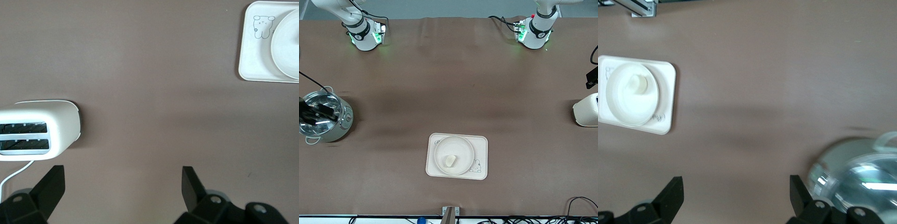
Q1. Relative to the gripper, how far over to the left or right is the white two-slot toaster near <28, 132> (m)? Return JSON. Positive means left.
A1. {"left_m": 0.262}

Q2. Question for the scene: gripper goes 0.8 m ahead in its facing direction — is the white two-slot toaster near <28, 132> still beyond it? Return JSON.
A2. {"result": false}

